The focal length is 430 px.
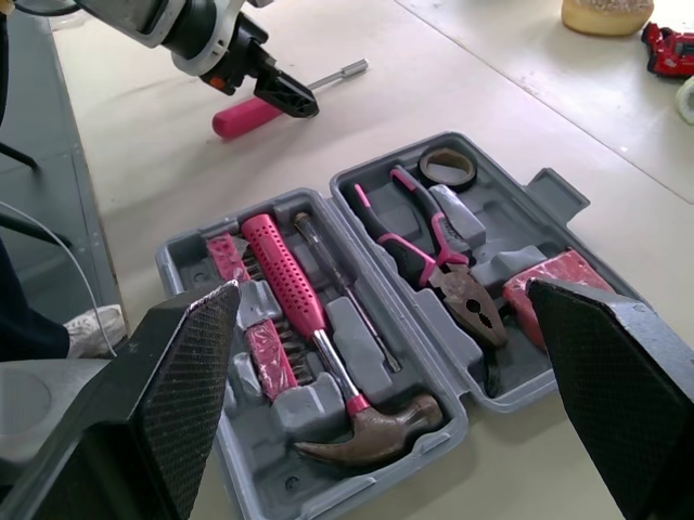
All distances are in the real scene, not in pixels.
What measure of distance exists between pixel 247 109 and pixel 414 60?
18.8 cm

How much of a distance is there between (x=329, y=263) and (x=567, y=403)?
7.94 inches

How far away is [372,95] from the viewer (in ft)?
1.334

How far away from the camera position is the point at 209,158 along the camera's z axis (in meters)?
0.367

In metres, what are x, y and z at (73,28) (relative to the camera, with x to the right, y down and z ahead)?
(-0.343, -0.291, 0.521)

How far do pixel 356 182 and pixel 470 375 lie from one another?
0.542ft

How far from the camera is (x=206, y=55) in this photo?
1.024 feet

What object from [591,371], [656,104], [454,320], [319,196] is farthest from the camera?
[656,104]

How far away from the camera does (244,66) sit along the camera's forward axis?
339 millimetres

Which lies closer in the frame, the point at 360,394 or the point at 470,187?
the point at 360,394

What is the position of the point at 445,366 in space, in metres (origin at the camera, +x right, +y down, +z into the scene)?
(0.051, 0.055, 0.226)

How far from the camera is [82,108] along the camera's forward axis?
0.424 meters

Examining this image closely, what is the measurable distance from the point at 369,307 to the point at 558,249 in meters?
0.131

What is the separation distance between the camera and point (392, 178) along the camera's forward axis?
1.064 ft

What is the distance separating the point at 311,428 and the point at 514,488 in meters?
0.102

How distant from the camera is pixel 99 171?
0.368m

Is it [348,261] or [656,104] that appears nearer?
[348,261]

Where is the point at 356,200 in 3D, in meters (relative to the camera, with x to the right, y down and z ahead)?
(0.005, -0.044, 0.306)

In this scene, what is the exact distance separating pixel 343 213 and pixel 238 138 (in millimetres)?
149

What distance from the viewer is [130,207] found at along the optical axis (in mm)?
340

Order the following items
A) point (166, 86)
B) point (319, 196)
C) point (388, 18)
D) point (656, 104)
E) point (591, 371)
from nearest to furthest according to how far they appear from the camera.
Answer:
point (591, 371), point (319, 196), point (656, 104), point (166, 86), point (388, 18)

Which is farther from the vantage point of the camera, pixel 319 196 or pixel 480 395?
pixel 319 196

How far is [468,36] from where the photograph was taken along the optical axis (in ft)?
1.532
